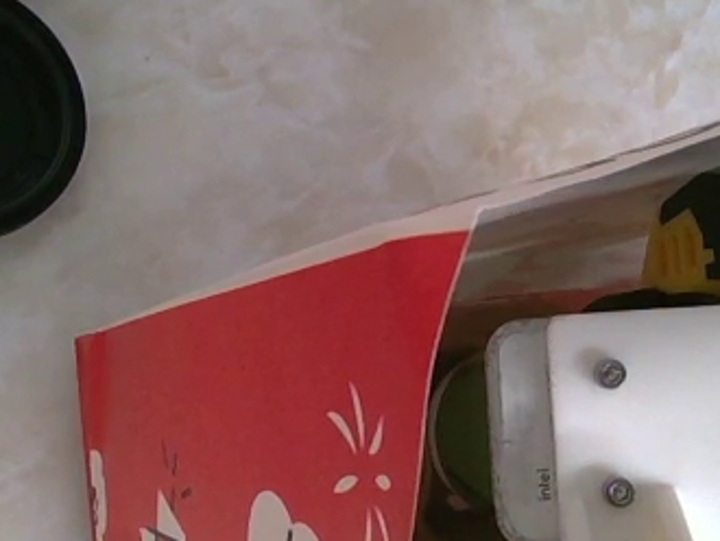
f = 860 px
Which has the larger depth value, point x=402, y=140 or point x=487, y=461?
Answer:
I think point x=402, y=140.
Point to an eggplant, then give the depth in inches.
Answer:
I don't see an eggplant.
